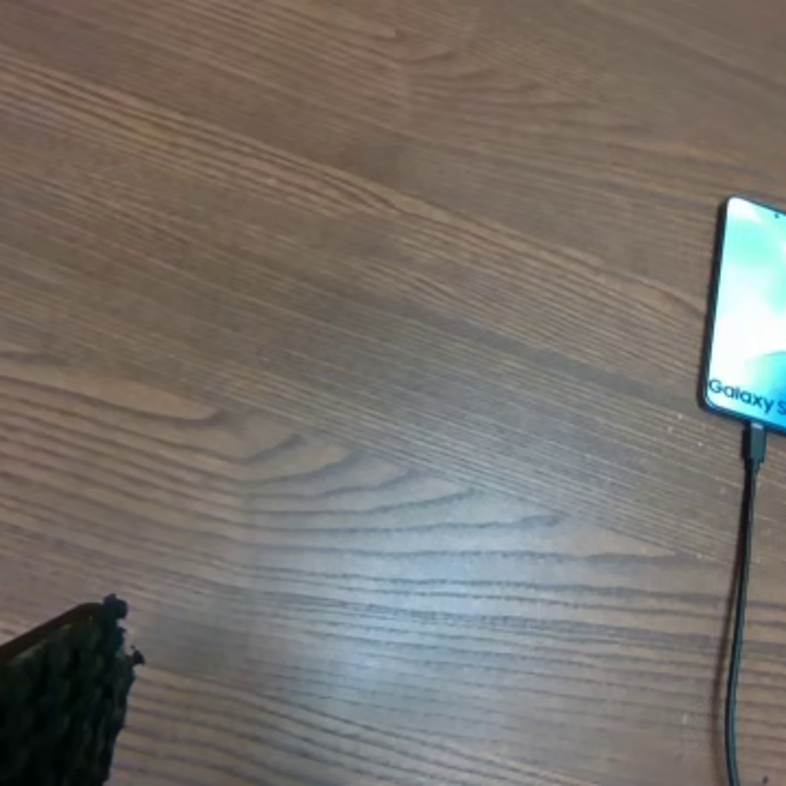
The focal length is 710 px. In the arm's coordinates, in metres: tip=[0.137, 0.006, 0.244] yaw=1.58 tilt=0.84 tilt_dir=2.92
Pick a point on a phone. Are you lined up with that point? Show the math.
Phone: pixel (763, 352)
Spot straight below the gripper: (326, 655)
Gap right in the image ≈ 0.250 m
Gap up in the image ≈ 0.177 m
Image right, in the arm's axes = (cos(yaw), sin(yaw)) = (cos(1.58), sin(1.58)) = (-0.009, 1.000)
Image up, in the arm's axes = (-sin(yaw), cos(yaw)) = (-1.000, -0.009)
Move = gap right · image right + gap up · image up = 0.250 · (-0.009, 1.000) + 0.177 · (-1.000, -0.009) = (-0.179, 0.248) m
Target = tip + move = (0.137, 0.006) + (-0.179, 0.248) = (-0.042, 0.254) m
Distance to move = √((-0.179)² + 0.248²) = 0.306 m
Lined up (within 0.02 m)? 0.306 ≥ 0.02, so no
